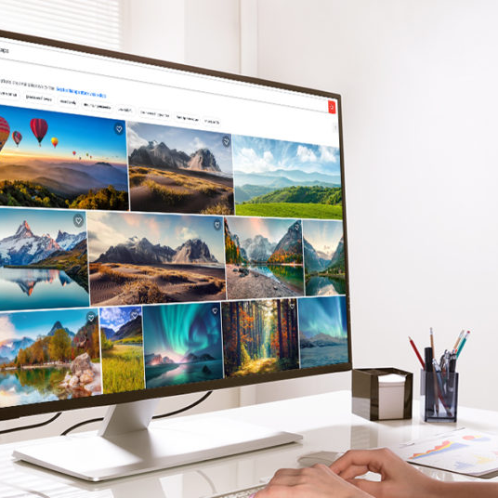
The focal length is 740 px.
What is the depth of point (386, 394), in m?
1.352
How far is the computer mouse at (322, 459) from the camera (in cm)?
103.9
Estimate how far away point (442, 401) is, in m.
1.335
